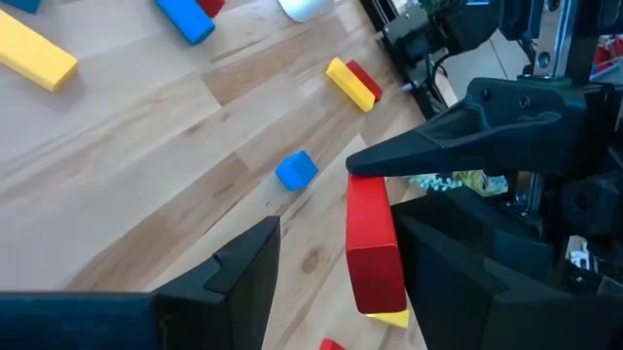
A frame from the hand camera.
Compute the depth of the spot at pixel (406, 72) in camera coordinates. Use centimeters. A rough figure will do. Answer: about 58 cm
Camera distance of the spot at pixel (238, 131) (centimeters)? A rough figure will do. Answer: about 34 cm
Let me know how far beyond the spot at pixel (452, 244) the spot at pixel (218, 162) sits along the viewing direction. Use centimeters. A rough figure will do. Answer: about 24 cm
Of the spot at pixel (539, 142) and the spot at pixel (114, 88), which sits deeper in the scene? Answer: the spot at pixel (114, 88)
Using depth, how far is the spot at pixel (114, 88) from the spot at pixel (238, 131) (centimeters)? A rough figure will do. Answer: about 12 cm
Distance of the spot at pixel (271, 249) from the lens (centimeters)? A rough figure will do. Answer: about 9 cm
how far between the spot at pixel (218, 162) and the spot at pixel (406, 72)
Use centimeters. A rough figure will do. Answer: about 41 cm
